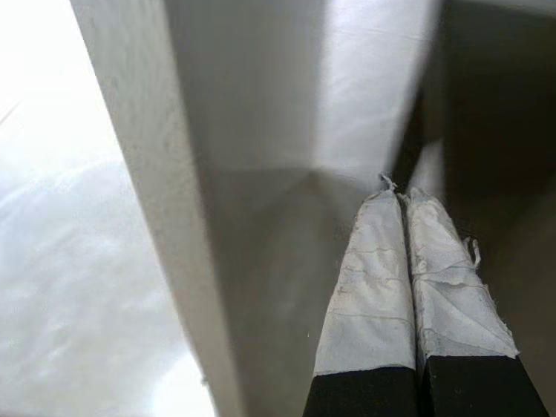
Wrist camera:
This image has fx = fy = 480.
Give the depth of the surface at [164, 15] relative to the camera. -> 0.209 metres
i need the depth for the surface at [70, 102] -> 1.227 metres
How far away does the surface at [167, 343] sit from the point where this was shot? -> 0.844 metres
